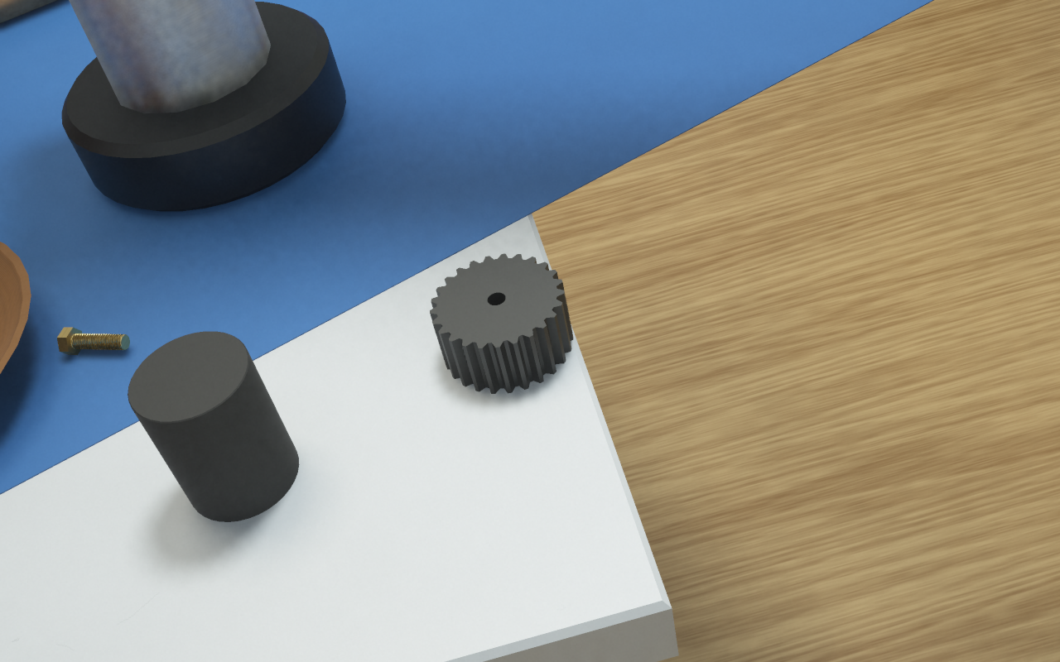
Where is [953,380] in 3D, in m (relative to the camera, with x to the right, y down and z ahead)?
(0.441, 0.051, 1.172)

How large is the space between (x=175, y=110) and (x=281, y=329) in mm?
119

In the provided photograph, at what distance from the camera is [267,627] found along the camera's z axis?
32.1 centimetres

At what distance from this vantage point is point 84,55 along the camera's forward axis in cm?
59.2

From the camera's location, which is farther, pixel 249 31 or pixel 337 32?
pixel 337 32

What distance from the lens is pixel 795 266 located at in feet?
4.37

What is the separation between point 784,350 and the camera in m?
1.24

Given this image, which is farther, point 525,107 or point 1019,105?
point 1019,105

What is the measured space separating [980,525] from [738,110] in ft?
2.40

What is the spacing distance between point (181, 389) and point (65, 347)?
11.3cm

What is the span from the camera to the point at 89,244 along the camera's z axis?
18.46 inches

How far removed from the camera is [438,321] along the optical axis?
0.37m

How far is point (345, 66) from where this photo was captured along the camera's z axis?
53.8 cm

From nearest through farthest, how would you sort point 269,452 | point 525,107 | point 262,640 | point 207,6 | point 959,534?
point 262,640, point 269,452, point 207,6, point 525,107, point 959,534

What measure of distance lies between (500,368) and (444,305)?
0.03 meters

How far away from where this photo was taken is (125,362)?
1.353 ft

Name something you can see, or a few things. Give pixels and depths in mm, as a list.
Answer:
- gear [502, 323]: 363 mm
- cylinder [214, 425]: 322 mm

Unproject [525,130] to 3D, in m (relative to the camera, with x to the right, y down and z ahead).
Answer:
(-0.002, -0.085, 0.475)
